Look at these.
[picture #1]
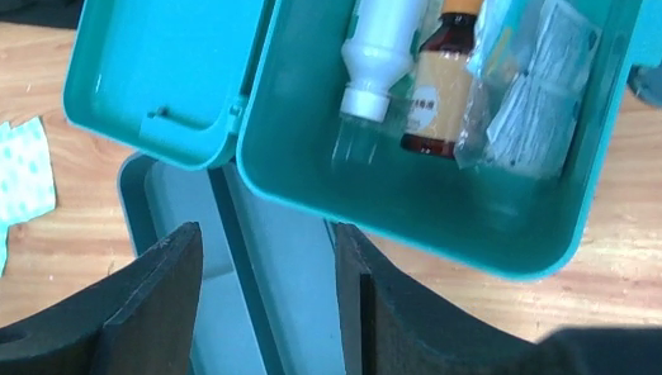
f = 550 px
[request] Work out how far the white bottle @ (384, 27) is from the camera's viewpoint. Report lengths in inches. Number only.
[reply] 12.7
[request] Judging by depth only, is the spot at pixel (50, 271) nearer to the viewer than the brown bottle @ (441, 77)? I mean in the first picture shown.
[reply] no
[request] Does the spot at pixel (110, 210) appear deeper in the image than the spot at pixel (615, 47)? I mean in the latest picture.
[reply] yes
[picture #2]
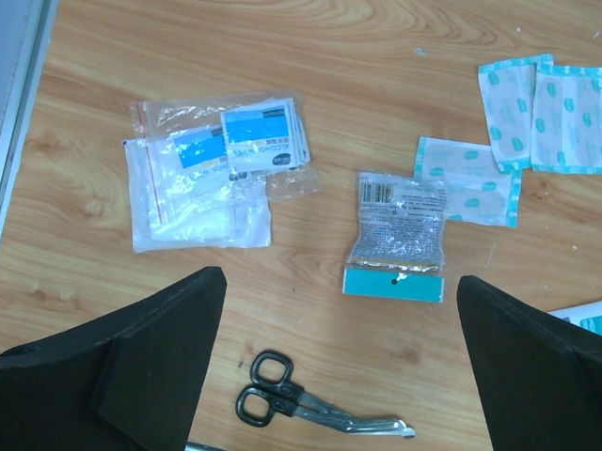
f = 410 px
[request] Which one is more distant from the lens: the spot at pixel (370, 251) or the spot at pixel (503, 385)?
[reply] spot at pixel (370, 251)
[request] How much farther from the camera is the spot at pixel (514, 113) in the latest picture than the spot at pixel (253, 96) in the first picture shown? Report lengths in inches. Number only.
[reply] 1.9
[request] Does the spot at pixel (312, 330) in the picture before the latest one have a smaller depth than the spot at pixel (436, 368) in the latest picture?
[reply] no
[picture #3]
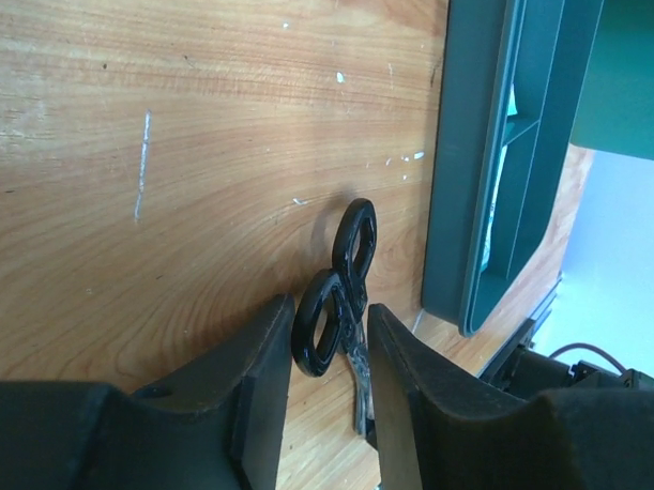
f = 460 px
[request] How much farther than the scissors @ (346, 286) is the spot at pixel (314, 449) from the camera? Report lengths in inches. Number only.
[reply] 1.6
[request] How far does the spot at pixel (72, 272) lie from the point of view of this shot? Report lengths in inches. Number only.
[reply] 3.6
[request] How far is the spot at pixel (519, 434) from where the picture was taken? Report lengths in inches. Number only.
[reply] 1.4
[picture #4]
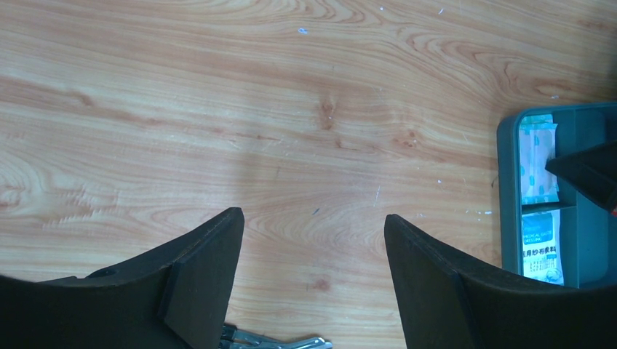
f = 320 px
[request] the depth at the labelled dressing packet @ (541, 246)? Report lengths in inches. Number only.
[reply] 13.6
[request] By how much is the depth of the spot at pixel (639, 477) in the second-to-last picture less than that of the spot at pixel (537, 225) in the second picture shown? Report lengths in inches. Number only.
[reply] 11.2
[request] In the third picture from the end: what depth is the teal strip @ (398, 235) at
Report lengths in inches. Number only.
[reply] 12.1
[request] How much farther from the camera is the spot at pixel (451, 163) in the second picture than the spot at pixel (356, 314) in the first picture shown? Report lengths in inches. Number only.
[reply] 8.6
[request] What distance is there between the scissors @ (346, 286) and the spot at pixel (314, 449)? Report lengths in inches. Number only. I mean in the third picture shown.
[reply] 3.4
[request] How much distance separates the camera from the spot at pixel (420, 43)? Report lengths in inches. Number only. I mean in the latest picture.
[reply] 12.4
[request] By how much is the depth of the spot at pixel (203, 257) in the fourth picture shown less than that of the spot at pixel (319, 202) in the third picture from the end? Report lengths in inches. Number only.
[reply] 9.1
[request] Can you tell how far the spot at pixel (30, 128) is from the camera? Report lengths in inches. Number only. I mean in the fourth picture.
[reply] 10.1
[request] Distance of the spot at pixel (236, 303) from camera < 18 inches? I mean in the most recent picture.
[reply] yes
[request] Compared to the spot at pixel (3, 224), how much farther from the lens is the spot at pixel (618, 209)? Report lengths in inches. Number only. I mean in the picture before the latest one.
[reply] 24.8
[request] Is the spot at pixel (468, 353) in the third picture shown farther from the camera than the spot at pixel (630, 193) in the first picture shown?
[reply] yes
